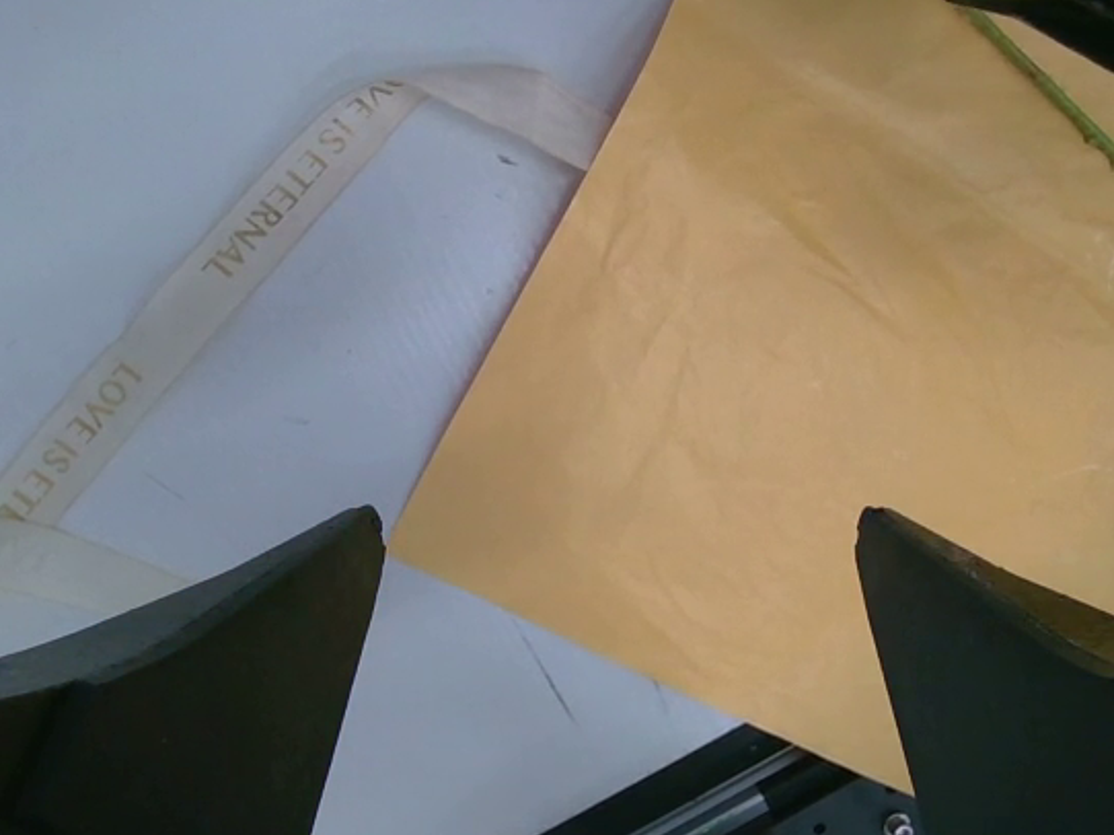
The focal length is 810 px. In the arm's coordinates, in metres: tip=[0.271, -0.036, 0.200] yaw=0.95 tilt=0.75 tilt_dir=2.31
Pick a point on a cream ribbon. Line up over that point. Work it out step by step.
Cream ribbon: at (25, 556)
Where the gripper would land: (543, 410)
Error right in the image ~ -0.195 m
Error up in the image ~ -0.049 m
Image right, in the arm's axes = (cos(yaw), sin(yaw)) = (cos(0.95), sin(0.95)) = (0.582, 0.813)
Image up, in the arm's axes = (-sin(yaw), cos(yaw)) = (-0.813, 0.582)
Move = error right * image right + error up * image up = -0.195 * (0.582, 0.813) + (-0.049) * (-0.813, 0.582) = (-0.074, -0.187) m
Target = tip + move = (0.271, -0.036) + (-0.074, -0.187) = (0.197, -0.223) m
Length of the move = sqrt((-0.074)**2 + (-0.187)**2) = 0.201 m
Lined up before moving (within 0.02 m)? 0.201 >= 0.02, so no
